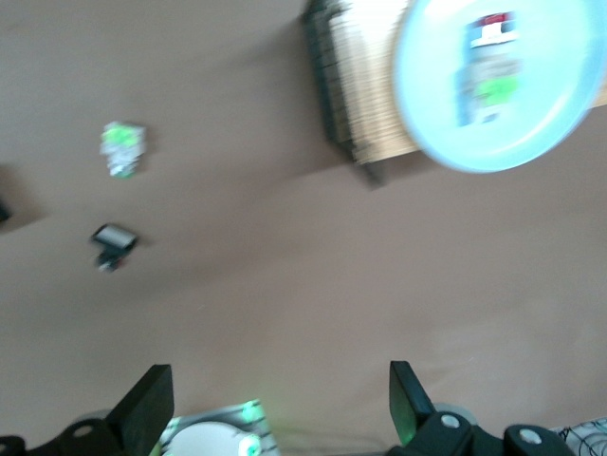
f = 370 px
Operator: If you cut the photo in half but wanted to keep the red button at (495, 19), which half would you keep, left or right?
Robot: right
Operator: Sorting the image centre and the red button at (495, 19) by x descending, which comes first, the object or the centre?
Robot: the object
